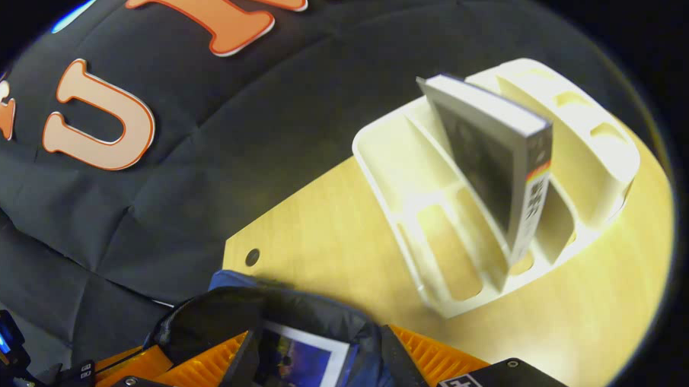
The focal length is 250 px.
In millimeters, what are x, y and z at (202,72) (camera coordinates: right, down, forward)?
(-214, -238, 302)

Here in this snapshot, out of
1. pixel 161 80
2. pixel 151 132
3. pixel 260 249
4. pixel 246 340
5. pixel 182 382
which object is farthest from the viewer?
pixel 260 249

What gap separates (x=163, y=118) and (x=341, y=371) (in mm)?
541

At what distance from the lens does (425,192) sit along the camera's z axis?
37.8 cm

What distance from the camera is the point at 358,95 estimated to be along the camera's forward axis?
0.45 m

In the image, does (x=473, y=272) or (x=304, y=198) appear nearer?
(x=473, y=272)

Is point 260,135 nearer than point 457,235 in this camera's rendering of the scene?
No

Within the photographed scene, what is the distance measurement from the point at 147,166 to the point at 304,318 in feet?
1.53

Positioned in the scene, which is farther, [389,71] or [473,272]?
[389,71]

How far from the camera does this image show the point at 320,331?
284 millimetres

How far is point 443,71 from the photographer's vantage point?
1.459ft

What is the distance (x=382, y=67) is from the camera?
406 millimetres

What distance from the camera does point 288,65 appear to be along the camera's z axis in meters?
0.36

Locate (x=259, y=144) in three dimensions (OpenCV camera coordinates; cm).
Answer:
(-16.8, -11.7, 46.6)

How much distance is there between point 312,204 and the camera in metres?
0.55

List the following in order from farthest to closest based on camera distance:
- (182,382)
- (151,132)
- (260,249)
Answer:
(260,249)
(151,132)
(182,382)

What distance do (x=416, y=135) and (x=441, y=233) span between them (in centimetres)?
16.4

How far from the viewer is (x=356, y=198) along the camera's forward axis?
0.49m

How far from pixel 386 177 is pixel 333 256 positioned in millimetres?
193

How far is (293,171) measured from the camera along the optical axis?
1.833 ft

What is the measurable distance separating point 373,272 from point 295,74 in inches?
15.88

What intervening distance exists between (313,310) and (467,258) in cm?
23.2

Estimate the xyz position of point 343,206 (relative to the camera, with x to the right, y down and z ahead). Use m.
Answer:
(-0.001, 0.030, 0.497)
